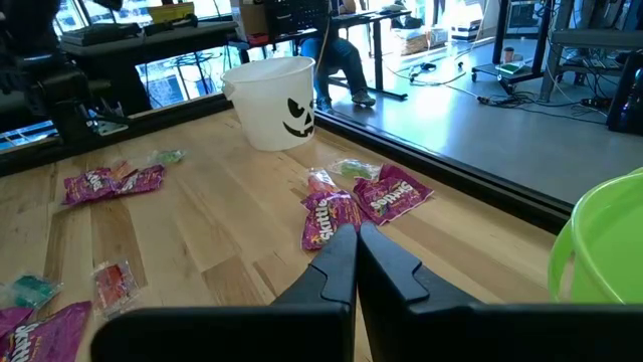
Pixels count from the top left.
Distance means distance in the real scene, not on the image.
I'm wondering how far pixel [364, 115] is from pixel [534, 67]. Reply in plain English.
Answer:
roughly 65.7 inches
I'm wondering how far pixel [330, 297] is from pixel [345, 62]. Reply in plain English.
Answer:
roughly 131.1 inches
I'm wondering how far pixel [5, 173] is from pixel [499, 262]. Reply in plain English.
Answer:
roughly 30.2 inches
